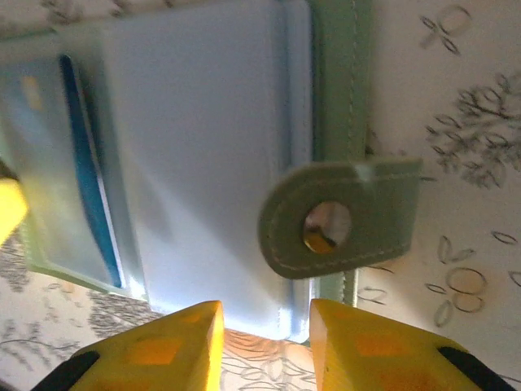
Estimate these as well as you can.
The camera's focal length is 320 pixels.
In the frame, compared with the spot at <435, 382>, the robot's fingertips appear higher.
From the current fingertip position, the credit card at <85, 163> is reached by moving 66 millimetres to the left, 33 millimetres up and 41 millimetres forward.
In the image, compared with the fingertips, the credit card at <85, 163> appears higher.
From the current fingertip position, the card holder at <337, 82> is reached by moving 18 millimetres to the right, 64 millimetres up and 15 millimetres forward.
